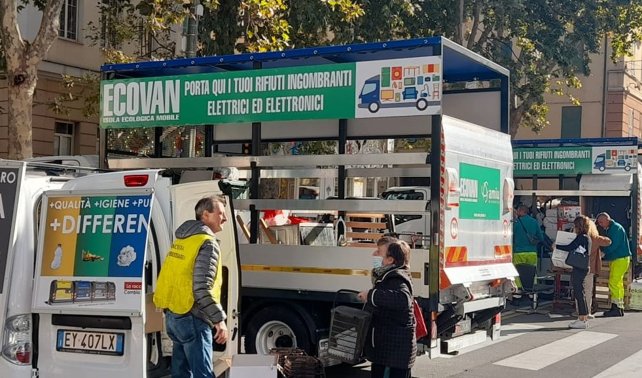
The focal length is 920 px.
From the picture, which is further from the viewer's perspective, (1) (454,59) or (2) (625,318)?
(2) (625,318)

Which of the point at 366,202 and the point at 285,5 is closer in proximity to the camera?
the point at 366,202

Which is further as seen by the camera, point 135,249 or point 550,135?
point 550,135

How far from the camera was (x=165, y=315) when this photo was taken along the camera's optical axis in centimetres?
649

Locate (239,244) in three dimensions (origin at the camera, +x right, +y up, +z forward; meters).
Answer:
(-0.82, -0.56, 9.28)

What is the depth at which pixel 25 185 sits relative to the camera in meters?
6.36

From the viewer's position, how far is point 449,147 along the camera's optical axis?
8741mm

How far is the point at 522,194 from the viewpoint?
18.3 metres

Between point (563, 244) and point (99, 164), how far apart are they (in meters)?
8.16

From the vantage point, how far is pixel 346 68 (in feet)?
29.9

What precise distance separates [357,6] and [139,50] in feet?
21.0

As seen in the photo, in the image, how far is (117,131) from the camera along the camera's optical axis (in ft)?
39.1

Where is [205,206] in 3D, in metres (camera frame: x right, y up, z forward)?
(-0.83, -0.12, 6.56)

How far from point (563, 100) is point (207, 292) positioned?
38.7 meters

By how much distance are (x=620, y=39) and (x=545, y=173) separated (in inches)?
324

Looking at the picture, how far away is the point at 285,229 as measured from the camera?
32.9 ft

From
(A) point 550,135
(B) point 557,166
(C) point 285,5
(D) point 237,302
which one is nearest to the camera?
(D) point 237,302

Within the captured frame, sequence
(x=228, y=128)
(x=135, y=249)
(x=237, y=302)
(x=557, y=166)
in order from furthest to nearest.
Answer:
(x=557, y=166) > (x=228, y=128) > (x=237, y=302) > (x=135, y=249)

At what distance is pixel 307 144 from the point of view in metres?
15.4

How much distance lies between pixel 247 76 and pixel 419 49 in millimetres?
2033

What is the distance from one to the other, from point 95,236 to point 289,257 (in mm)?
3051

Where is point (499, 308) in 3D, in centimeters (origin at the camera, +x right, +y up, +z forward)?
(188, -126, 981)

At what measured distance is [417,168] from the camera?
9.32 metres
